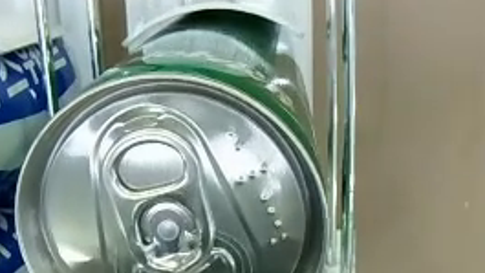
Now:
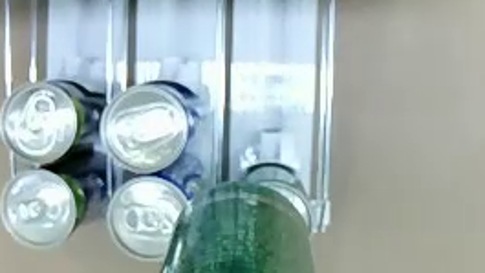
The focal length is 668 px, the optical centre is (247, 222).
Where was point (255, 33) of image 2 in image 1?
out of view
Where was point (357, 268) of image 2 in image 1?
out of view
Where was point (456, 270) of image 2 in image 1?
out of view
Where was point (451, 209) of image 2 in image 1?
out of view
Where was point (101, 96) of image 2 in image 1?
out of view
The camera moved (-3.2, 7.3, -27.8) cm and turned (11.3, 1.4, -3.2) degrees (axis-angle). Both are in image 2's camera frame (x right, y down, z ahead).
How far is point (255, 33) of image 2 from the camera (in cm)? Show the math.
In image 1: out of view, so can't triangulate
Depth ~ 49.9 cm
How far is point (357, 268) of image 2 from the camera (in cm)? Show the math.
In image 1: out of view, so can't triangulate
Depth ~ 54.3 cm
